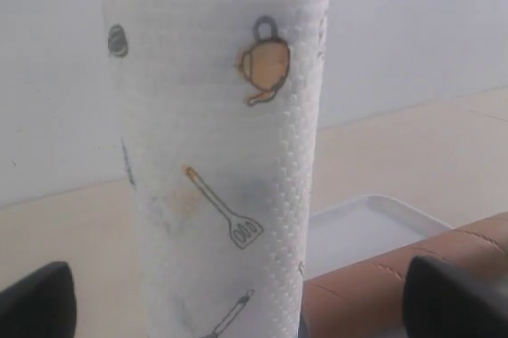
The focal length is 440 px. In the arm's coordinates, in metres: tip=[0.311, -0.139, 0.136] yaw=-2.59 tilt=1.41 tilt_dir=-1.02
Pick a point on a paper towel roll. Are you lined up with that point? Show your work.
Paper towel roll: pixel (218, 79)
Going straight down, the gripper lands: below the image
Gap right in the image: about -0.011 m
Gap up in the image: about 0.048 m
Image right, in the arm's axes = (cos(yaw), sin(yaw)) = (cos(-2.59), sin(-2.59)) = (-0.852, -0.524)
Image up, in the arm's axes = (-sin(yaw), cos(yaw)) = (0.524, -0.852)
Move = gap right * image right + gap up * image up = -0.011 * (-0.852, -0.524) + 0.048 * (0.524, -0.852) = (0.035, -0.035) m
Goal = tip + move = (0.311, -0.139) + (0.035, -0.035) = (0.346, -0.174) m
Length of the move = sqrt(0.035^2 + (-0.035)^2) = 0.049 m
Lined up (within 0.02 m)? 0.049 >= 0.02, so no
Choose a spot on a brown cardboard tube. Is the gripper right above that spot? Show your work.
Brown cardboard tube: pixel (352, 303)
Going straight down, the gripper lands: below the image
Gap right in the image: about 0.077 m
Gap up in the image: about 0.130 m
Image right, in the arm's axes = (cos(yaw), sin(yaw)) = (cos(-2.59), sin(-2.59)) = (-0.852, -0.524)
Image up, in the arm's axes = (-sin(yaw), cos(yaw)) = (0.524, -0.852)
Move = gap right * image right + gap up * image up = 0.077 * (-0.852, -0.524) + 0.130 * (0.524, -0.852) = (0.003, -0.151) m
Goal = tip + move = (0.311, -0.139) + (0.003, -0.151) = (0.314, -0.290) m
Length of the move = sqrt(0.003^2 + (-0.151)^2) = 0.151 m
Lined up (within 0.02 m)? 0.151 >= 0.02, so no
